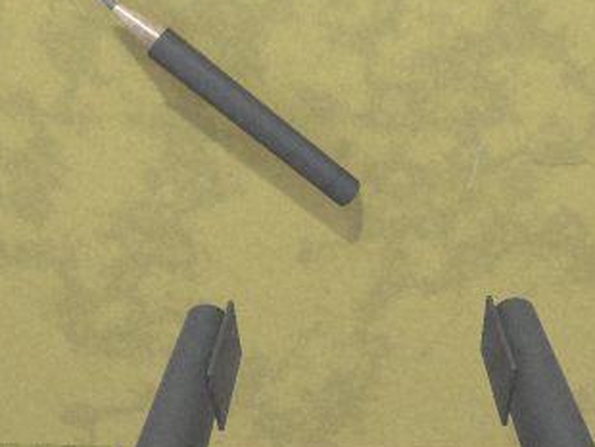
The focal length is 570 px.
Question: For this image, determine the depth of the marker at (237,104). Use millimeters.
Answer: 228 mm

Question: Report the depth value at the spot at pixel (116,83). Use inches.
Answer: 9.6 in

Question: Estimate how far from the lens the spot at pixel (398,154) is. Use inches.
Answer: 9.7 in

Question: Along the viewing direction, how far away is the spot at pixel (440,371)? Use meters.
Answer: 0.305 m

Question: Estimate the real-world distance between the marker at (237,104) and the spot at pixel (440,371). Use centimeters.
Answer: 18.1 cm

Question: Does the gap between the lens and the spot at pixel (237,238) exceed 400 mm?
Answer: No

